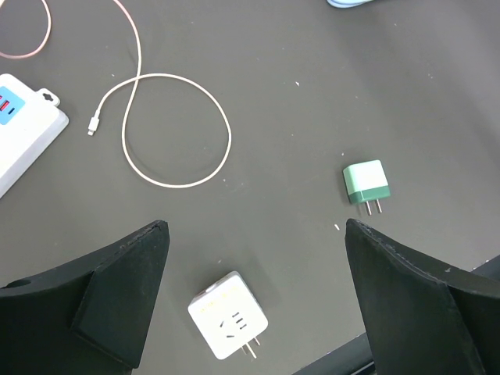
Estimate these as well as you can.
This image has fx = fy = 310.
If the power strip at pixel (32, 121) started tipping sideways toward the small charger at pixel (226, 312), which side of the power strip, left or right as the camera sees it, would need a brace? right
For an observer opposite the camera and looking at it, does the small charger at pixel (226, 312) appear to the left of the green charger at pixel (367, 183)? no
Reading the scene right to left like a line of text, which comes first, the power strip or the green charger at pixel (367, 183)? the green charger
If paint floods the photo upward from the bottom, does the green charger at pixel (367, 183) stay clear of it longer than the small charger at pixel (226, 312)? yes
